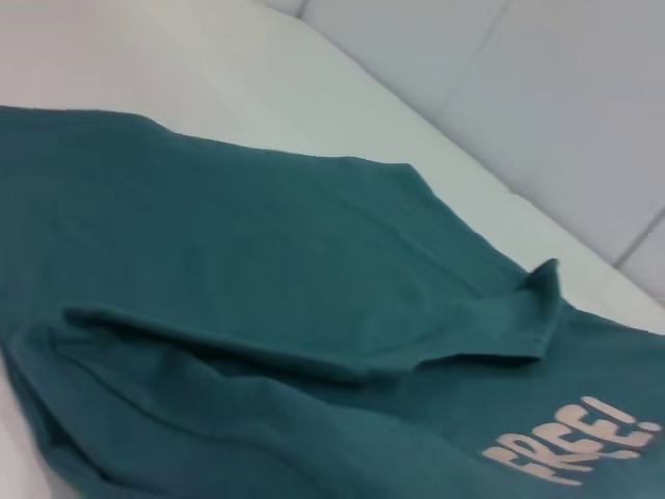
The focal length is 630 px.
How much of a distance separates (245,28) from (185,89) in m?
0.39

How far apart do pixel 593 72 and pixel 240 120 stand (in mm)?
545

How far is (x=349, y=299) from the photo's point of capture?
0.41 m

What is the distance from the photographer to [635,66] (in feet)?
2.80

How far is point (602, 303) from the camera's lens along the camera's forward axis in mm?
711

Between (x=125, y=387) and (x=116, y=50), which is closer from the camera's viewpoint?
(x=125, y=387)

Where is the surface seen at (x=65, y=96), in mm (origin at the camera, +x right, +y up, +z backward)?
(-192, 116, -471)

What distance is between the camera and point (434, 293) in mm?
472

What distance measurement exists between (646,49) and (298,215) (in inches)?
24.79

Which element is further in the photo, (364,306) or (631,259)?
(631,259)

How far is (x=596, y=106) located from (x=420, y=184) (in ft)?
1.32

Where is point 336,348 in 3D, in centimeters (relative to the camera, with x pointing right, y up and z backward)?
(0.6, -5.4, -36.1)

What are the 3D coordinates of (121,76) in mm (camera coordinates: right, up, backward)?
(-178, 155, -556)

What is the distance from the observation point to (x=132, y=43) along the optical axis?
64.3cm

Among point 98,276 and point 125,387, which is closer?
point 125,387

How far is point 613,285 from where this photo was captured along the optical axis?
0.79m

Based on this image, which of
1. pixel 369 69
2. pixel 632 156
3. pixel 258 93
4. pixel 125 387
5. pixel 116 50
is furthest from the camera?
pixel 369 69

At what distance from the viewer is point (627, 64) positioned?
0.86m

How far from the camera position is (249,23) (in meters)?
0.99

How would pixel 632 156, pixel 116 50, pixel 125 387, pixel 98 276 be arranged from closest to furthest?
pixel 125 387 < pixel 98 276 < pixel 116 50 < pixel 632 156

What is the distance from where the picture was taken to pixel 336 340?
0.37m

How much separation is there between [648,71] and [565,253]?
10.68 inches

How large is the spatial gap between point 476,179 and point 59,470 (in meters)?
0.76
